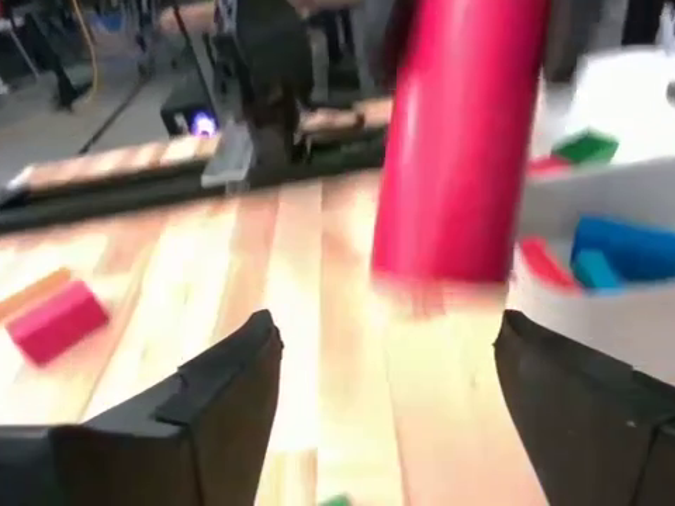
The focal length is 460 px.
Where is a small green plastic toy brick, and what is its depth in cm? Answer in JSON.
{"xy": [591, 148], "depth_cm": 39.0}
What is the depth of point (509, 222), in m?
0.089
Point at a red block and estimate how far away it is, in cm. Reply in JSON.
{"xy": [56, 323], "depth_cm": 33.8}
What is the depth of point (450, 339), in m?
0.293
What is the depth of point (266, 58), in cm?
40.0
